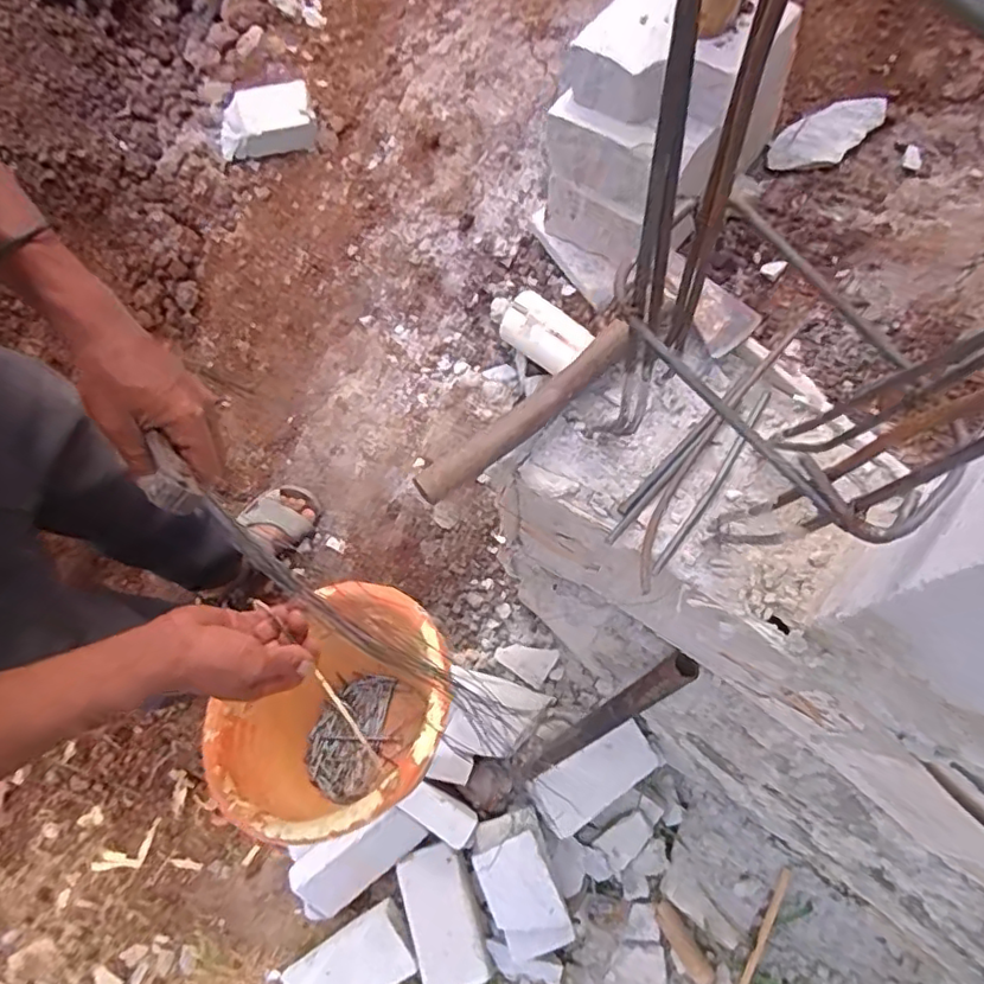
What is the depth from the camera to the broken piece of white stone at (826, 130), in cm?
103.5
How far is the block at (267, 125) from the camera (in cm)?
125.7
